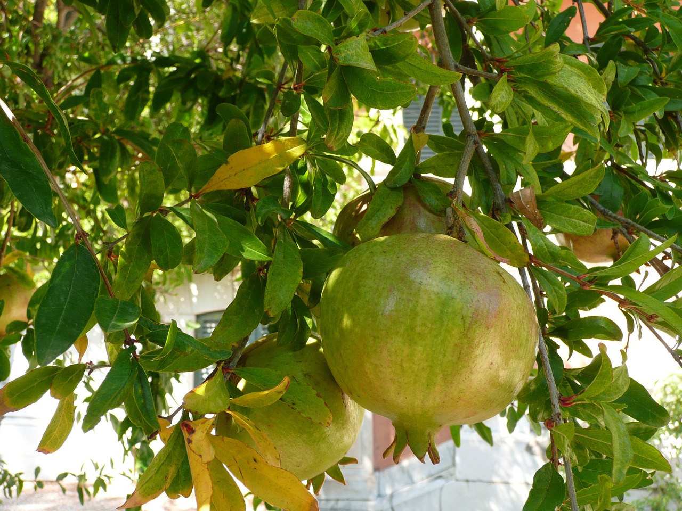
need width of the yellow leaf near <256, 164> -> approx. 1.5 cm
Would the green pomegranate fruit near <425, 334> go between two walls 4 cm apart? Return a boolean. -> false
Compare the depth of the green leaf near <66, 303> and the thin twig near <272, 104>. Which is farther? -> the thin twig
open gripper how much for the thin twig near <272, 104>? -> approx. 0.3 cm
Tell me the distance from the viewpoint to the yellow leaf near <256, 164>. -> approx. 45.0 cm
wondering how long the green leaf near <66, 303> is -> approx. 5.0 cm
